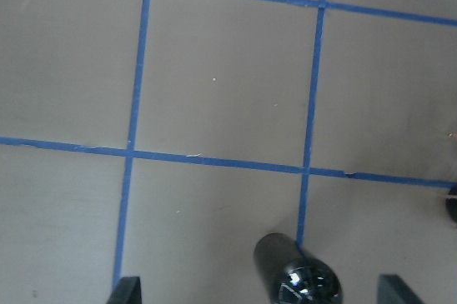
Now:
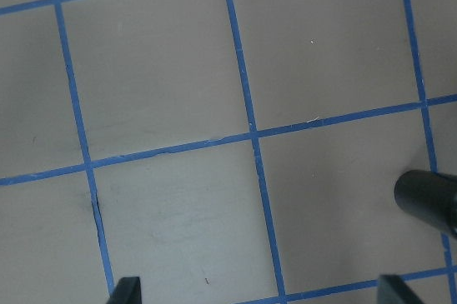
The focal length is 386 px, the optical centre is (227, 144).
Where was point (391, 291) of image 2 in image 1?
on the gripper
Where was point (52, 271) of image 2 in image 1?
out of view
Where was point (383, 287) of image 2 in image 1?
on the gripper
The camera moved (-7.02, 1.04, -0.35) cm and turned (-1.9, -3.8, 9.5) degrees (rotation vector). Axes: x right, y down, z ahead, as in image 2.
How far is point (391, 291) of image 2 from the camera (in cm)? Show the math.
Match in image 1: it moves with the camera, so can't triangulate
Depth ≈ 13.2 cm
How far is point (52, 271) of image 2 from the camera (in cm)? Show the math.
Match in image 1: out of view, so can't triangulate
Depth ≈ 55.6 cm
